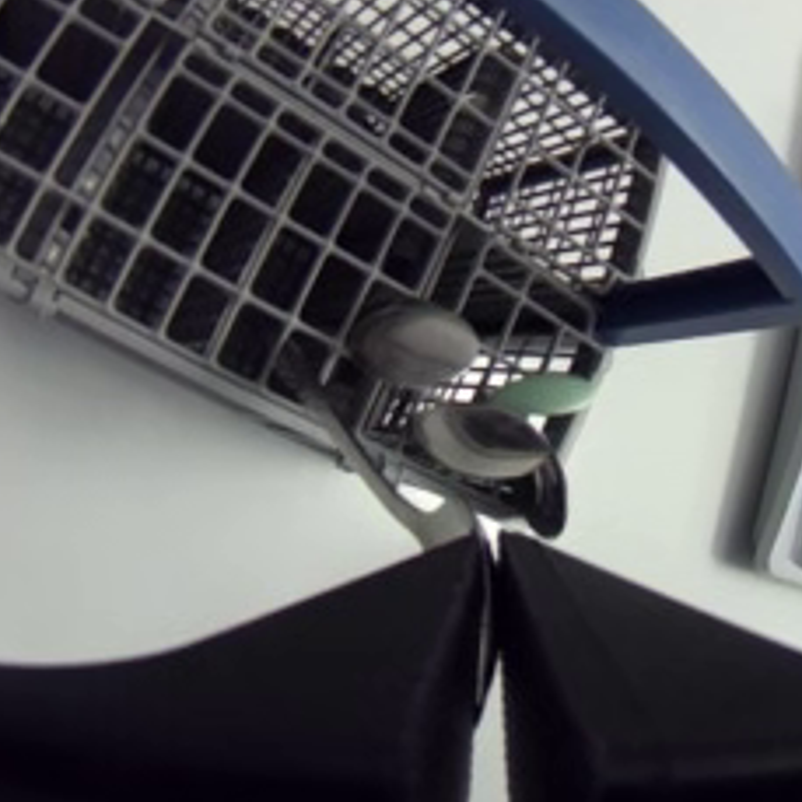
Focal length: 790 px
What's the grasp width for the spoon?
1) 1.0 in
2) 0.1 in
3) 0.2 in
4) 0.5 in
1
Length of the spoon?
1) 1.4 in
2) 1.0 in
1
